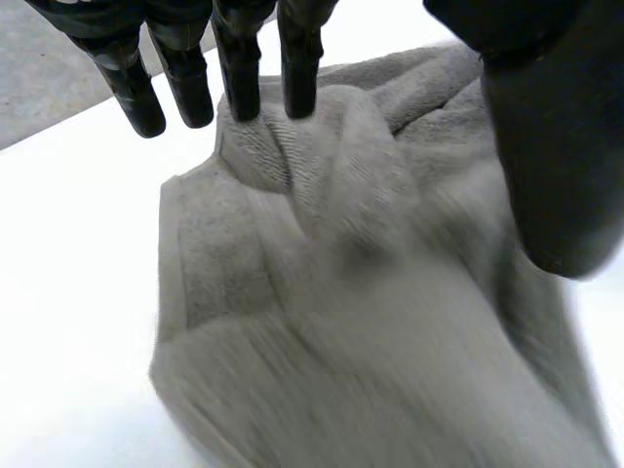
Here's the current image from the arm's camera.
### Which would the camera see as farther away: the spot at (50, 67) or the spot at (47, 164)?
spot at (50, 67)

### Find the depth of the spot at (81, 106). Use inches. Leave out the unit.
23.7

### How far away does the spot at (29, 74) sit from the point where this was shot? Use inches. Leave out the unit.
21.6

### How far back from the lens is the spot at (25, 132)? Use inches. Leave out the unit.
22.4

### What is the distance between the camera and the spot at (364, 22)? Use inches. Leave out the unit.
25.7

